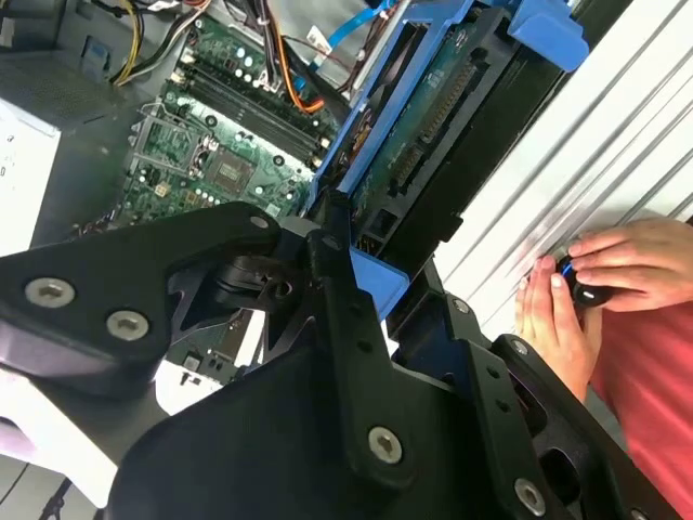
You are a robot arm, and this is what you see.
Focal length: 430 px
How far does the spot at pixel 536,265 lie from the point of view of this shot in meters? No need to be exact. Just the number.
0.49
What depth does the camera see the spot at pixel 548,327 at in meters? No need to be exact. Just the number.
0.48
How far off is the spot at pixel 63,319 from whoever took this picture in meters? No need to be exact. Just the number.
0.06
I need to know which of the spot at pixel 328,239 and the spot at pixel 513,491 is farther from the camera.
spot at pixel 328,239
